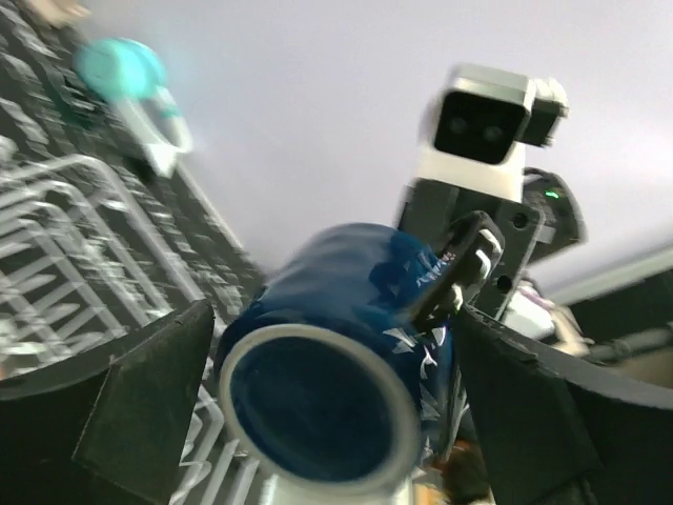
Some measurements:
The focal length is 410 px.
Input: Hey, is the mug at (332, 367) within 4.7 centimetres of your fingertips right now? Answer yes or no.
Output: Yes.
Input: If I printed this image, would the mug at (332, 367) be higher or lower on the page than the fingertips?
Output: Lower.
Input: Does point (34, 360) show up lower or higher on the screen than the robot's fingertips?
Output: Lower.
